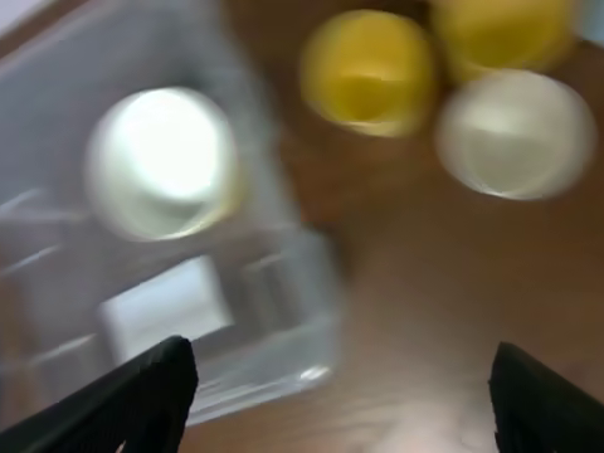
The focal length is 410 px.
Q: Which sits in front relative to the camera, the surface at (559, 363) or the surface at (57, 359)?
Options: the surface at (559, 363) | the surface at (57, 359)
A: the surface at (559, 363)
